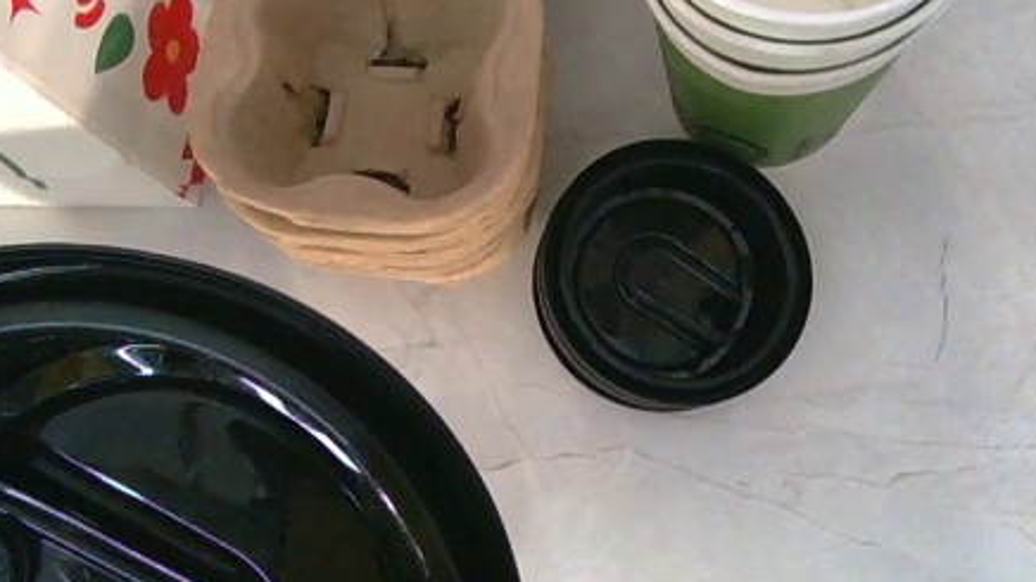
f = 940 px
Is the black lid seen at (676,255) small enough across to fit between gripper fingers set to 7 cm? Nope.
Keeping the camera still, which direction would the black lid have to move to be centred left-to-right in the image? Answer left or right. left
